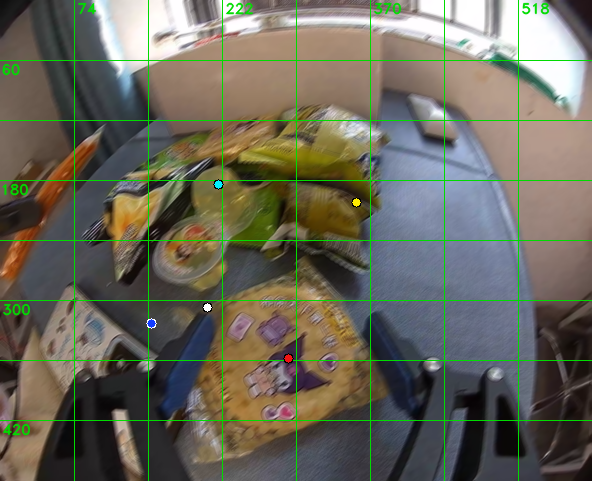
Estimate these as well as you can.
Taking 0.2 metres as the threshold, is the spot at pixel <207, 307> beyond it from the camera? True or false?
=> False.
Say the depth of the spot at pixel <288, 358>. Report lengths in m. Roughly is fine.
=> About 0.09 metres.
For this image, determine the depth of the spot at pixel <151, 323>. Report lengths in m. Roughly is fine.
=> About 0.13 metres.
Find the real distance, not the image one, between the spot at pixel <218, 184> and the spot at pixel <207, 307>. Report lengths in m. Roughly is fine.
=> About 0.08 metres.
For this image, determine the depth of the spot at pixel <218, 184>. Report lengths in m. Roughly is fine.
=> About 0.14 metres.
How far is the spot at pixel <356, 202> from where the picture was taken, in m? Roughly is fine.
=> About 0.14 metres.
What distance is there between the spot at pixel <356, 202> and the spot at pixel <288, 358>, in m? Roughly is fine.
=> About 0.09 metres.
